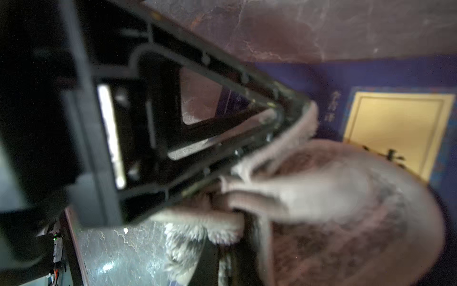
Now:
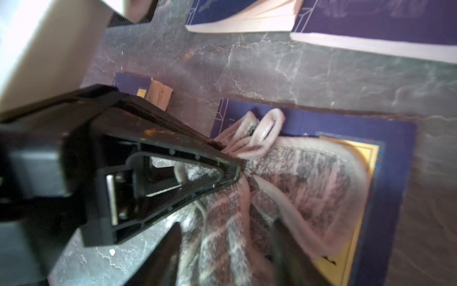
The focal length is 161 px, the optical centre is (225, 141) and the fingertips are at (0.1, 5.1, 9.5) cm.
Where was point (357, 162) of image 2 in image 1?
[417, 121]
